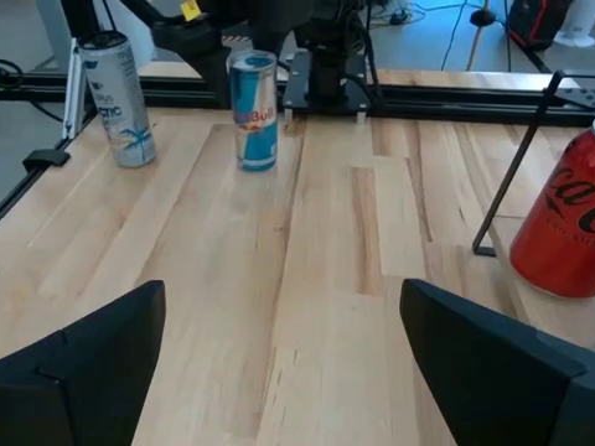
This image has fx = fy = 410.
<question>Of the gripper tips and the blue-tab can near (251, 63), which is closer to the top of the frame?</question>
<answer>The blue-tab can near (251, 63) is closer to the top edge than the gripper tips.</answer>
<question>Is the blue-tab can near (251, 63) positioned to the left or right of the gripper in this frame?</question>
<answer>Confirmed: left.</answer>
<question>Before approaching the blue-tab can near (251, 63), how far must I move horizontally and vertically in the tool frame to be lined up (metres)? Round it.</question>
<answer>It's 0.01 metres to the left and 0.07 metres up.</answer>
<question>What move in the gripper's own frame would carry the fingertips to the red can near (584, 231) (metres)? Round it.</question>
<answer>The fingertips will meet the red can near (584, 231) after a gripper-frame move of 0.21 metres to the right, 0.04 metres down and 0.15 metres forward.</answer>
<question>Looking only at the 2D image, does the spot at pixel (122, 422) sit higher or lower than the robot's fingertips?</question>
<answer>The spot at pixel (122, 422) is lower in the 2D image.</answer>
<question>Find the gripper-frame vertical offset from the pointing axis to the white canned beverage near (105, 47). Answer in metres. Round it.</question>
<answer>Shift 0.08 metres up.</answer>
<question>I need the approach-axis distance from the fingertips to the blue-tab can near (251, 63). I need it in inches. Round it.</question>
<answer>The blue-tab can near (251, 63): 15 inches.</answer>
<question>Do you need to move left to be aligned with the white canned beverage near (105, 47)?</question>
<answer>Yes.</answer>
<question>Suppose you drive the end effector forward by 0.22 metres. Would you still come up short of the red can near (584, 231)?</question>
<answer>No.</answer>
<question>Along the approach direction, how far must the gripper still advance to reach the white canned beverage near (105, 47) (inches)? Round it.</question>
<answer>It's 15 inches.</answer>
